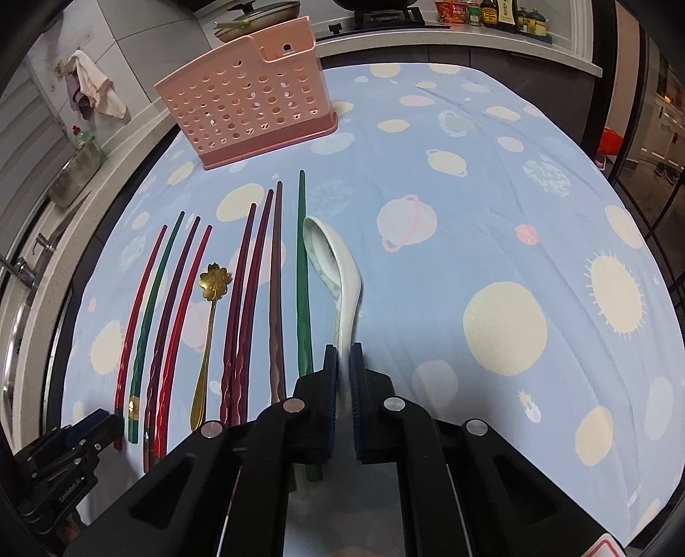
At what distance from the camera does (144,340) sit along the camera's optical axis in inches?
6.93

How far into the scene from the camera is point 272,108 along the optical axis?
23.1 centimetres

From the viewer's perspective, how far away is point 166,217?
0.846ft

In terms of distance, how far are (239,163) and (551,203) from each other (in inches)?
12.86

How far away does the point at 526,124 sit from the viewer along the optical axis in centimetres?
21.7

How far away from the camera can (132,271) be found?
0.226m

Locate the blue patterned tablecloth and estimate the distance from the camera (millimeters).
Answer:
[492, 239], 153 millimeters

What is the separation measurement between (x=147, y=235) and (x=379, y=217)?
271mm

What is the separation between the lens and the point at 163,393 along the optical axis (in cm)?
14.8

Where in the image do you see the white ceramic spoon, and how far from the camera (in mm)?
(338, 274), 160 mm

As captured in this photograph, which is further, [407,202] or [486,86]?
[486,86]

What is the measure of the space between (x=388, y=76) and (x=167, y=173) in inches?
15.77

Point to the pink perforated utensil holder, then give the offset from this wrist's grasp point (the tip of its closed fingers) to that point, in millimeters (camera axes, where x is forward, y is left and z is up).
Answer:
(253, 109), offset (98, 99, 229)

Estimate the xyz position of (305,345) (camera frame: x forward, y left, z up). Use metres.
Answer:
(0.147, 0.022, -0.032)

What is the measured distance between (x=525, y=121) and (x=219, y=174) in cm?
38.6

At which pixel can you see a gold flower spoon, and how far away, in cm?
(210, 317), 17.2 cm

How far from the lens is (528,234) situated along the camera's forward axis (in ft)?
0.489

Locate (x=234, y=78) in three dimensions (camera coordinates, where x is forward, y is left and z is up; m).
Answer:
(0.189, 0.111, 0.213)

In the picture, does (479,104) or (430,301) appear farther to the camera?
(479,104)

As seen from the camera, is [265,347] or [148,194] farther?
[148,194]

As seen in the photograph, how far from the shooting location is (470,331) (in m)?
0.130
